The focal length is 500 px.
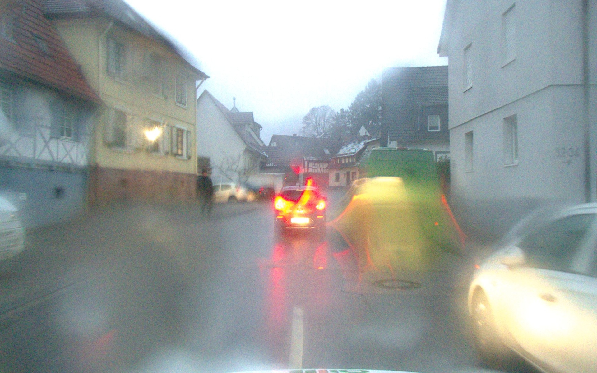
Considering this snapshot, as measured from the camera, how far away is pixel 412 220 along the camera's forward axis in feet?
42.3

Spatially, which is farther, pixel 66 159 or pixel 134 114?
pixel 134 114

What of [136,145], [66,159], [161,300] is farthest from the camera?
[136,145]

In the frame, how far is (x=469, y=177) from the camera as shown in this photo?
16.8 metres

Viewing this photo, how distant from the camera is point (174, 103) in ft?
88.0

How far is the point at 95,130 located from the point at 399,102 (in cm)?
2424

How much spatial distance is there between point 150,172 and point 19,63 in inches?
355

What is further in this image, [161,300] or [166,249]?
[166,249]

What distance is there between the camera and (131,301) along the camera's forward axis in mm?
6957

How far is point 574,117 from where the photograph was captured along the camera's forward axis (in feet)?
36.0

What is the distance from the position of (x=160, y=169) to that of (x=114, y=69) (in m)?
5.76

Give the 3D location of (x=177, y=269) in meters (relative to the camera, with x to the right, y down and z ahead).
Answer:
(-2.35, 1.52, 9.37)

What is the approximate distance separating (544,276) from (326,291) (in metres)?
4.13

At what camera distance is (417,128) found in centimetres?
3592

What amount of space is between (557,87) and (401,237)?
4.87 m

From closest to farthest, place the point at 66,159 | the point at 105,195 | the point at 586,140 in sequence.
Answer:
the point at 586,140, the point at 66,159, the point at 105,195

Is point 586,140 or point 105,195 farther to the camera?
point 105,195

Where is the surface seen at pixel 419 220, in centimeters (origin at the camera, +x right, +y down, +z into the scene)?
(297, 91, 1285)

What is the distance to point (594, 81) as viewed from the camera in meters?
11.0

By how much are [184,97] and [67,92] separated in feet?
35.8

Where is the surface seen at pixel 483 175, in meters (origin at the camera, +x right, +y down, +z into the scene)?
(5.55, -0.24, 15.52)

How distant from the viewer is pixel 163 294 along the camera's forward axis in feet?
23.2

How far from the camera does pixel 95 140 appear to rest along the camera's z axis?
773 inches
